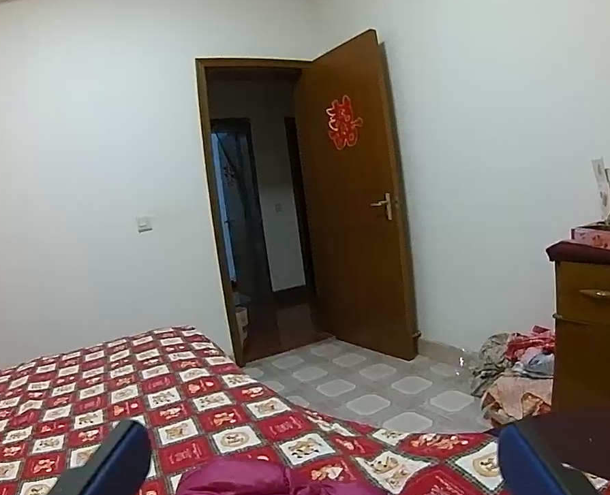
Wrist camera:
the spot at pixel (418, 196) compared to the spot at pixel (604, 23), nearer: the spot at pixel (604, 23)
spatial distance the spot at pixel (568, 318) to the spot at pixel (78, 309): 7.5 feet
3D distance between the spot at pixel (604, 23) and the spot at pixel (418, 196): 4.4 feet
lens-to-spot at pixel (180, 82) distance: 7.9 feet
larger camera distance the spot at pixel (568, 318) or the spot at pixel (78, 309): the spot at pixel (78, 309)
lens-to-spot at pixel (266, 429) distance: 2.2 feet
